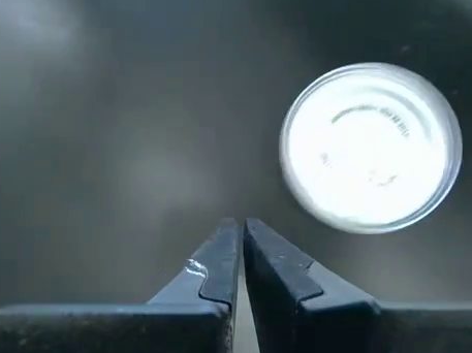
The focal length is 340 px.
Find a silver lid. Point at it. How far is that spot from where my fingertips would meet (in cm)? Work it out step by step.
Where the fingertips would meet: at (248, 238), depth ~ 10.9 cm
Silver lid: at (371, 149), depth ~ 20.1 cm
Forward = object depth - fingertip depth = 20.1 - 10.9 = 9.2 cm
Right of the fingertips ~ 8.3 cm
Down from the fingertips ~ -3.7 cm
Distance = sqrt(forward**2 + right**2 + down**2) = sqrt(9.2**2 + 8.3**2 + (-3.7)**2) = 12.9 cm
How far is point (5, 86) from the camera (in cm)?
24.5
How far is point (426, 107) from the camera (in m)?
0.20
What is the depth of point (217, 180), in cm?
21.3
